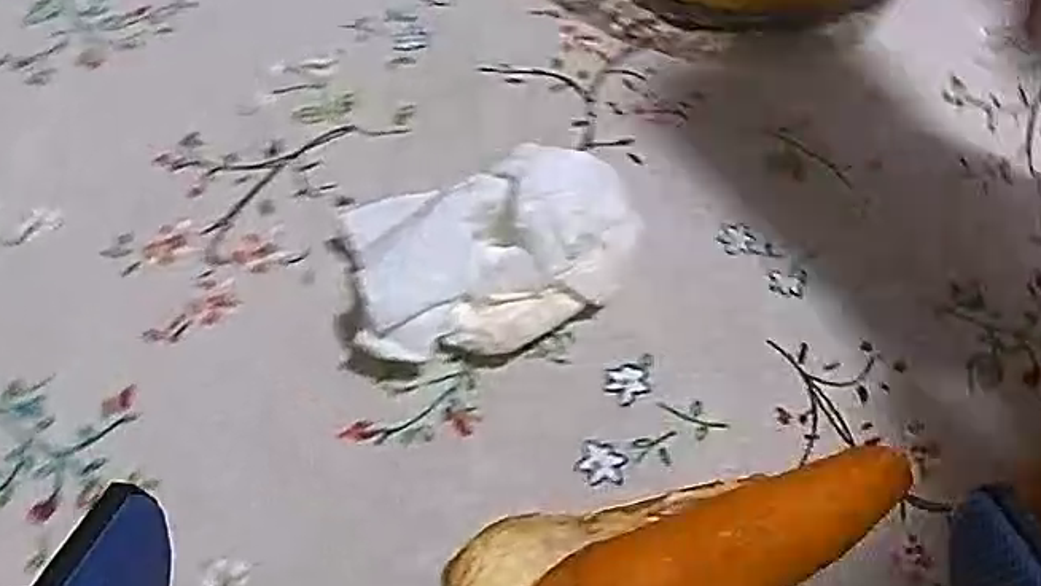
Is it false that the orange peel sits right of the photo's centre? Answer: no
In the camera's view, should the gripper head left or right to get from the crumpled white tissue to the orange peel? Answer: right
